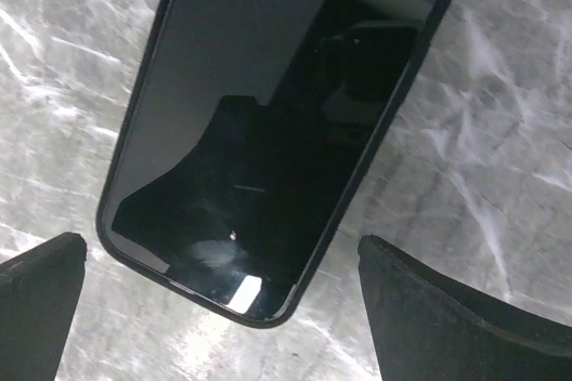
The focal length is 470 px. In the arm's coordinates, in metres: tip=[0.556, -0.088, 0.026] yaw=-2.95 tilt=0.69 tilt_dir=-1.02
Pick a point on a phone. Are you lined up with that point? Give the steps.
Phone: at (284, 46)
Where the gripper would land if it went straight down: (225, 237)
Gap right in the image ~ 0.018 m
Gap up in the image ~ 0.061 m
Image right, in the arm's axes = (cos(yaw), sin(yaw)) = (cos(-2.95), sin(-2.95)) = (-0.982, -0.190)
Image up, in the arm's axes = (-sin(yaw), cos(yaw)) = (0.190, -0.982)
Move = gap right * image right + gap up * image up = 0.018 * (-0.982, -0.190) + 0.061 * (0.190, -0.982) = (-0.006, -0.063) m
Target = tip + move = (0.556, -0.088) + (-0.006, -0.063) = (0.550, -0.151) m
Length of the move = sqrt((-0.006)**2 + (-0.063)**2) = 0.063 m
Lined up (within 0.02 m)? 0.063 >= 0.02, so no
